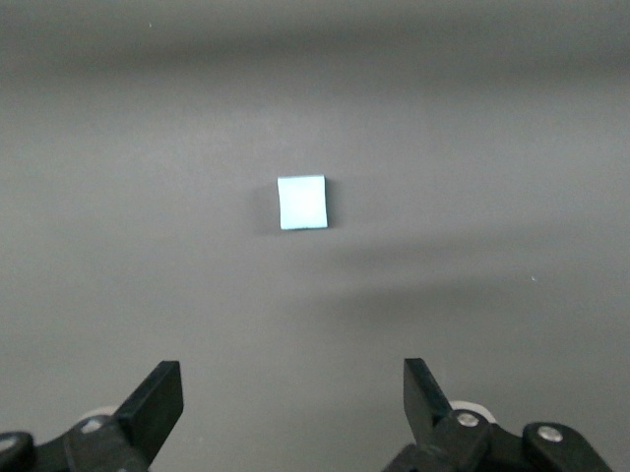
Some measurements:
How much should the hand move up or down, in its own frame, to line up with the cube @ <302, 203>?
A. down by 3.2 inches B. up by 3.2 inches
B.
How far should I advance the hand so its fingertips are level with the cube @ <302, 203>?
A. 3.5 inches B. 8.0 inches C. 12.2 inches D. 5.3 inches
C.
